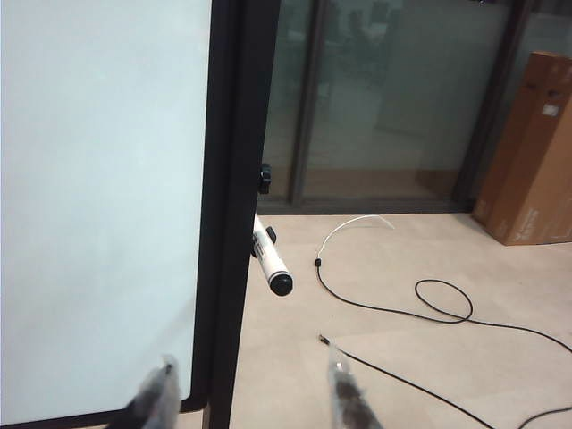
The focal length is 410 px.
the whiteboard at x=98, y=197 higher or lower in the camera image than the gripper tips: Higher.
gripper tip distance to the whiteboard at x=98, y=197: 8 in.
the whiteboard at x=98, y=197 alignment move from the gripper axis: Left: 5 in and down: 2 in.
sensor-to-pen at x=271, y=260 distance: 11 in.
